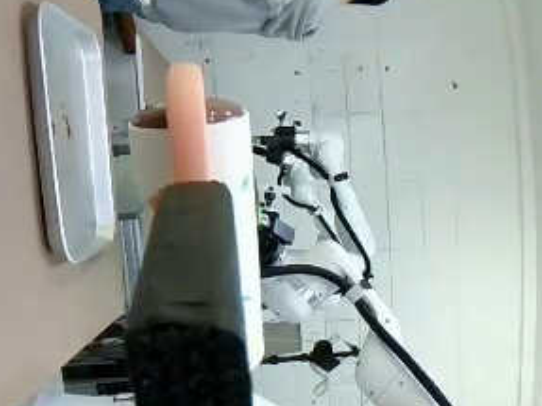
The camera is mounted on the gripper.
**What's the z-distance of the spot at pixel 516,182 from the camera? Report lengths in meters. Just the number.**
4.048

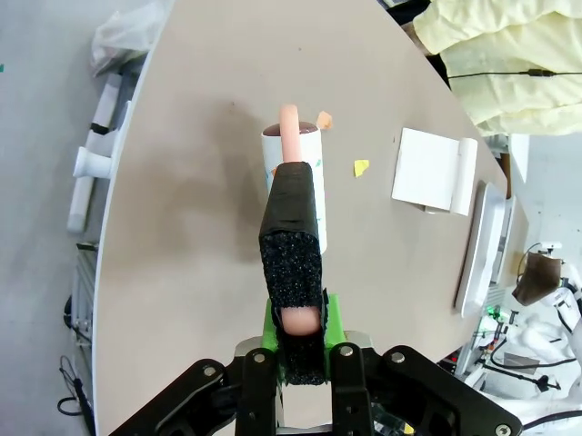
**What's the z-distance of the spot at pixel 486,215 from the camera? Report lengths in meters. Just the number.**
0.859

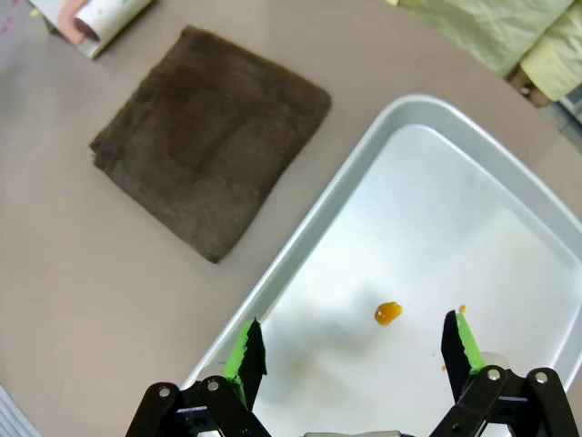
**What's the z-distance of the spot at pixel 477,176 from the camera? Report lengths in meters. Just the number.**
0.253

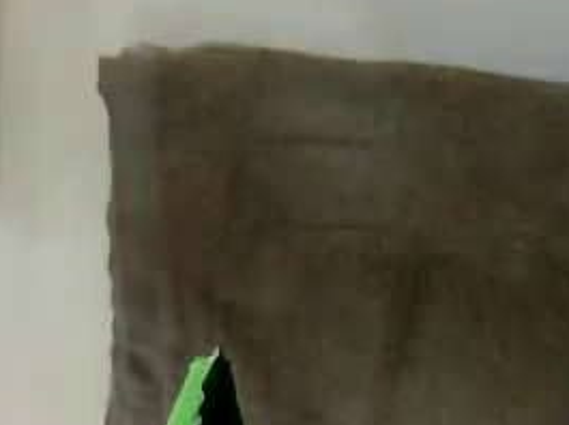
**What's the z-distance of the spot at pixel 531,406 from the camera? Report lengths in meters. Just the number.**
0.201

